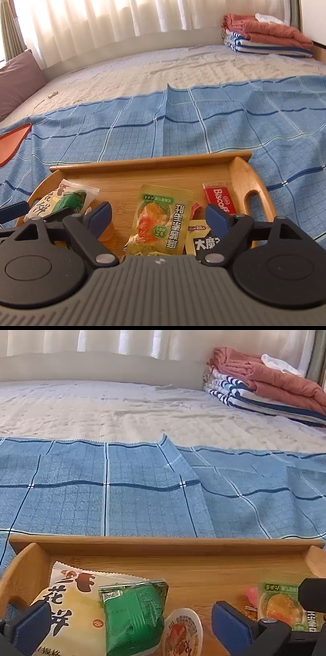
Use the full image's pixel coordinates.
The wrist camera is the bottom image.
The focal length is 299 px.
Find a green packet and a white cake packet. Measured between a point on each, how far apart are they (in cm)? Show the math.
Green packet: pixel (131, 620), depth ≈ 17.5 cm
White cake packet: pixel (72, 612), depth ≈ 19.4 cm
Gap in the image plane ≈ 4.1 cm
Depth gap = 19.4 − 17.5 = 1.9 cm
Distance = √(gap in the image plane² + depth gap²) = √(4.1² + 1.9²) = 4.5 cm
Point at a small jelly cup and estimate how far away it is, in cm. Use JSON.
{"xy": [182, 642], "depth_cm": 19.0}
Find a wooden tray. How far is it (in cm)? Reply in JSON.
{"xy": [163, 546], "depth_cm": 29.8}
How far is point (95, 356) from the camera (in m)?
1.212
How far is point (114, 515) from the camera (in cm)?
36.3
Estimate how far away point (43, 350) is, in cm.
114.9
